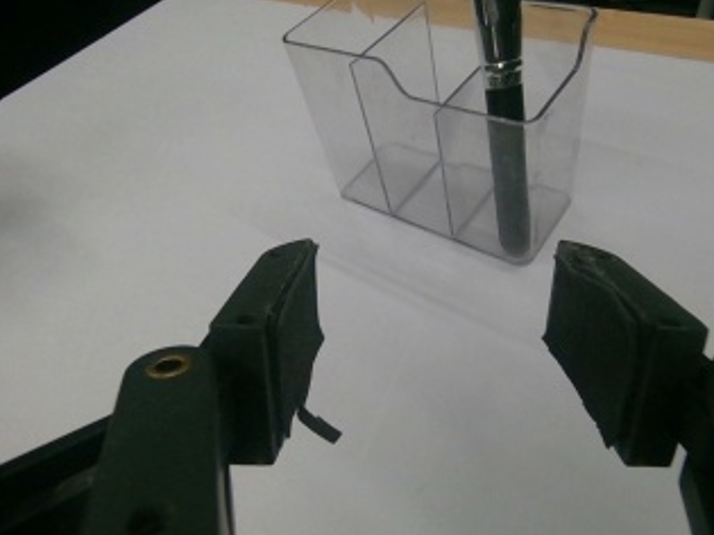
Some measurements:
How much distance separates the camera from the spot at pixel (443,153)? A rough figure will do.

214 mm

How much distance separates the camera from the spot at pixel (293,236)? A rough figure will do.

295 mm

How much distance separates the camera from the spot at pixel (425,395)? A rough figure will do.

214 mm

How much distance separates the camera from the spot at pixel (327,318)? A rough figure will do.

253 mm

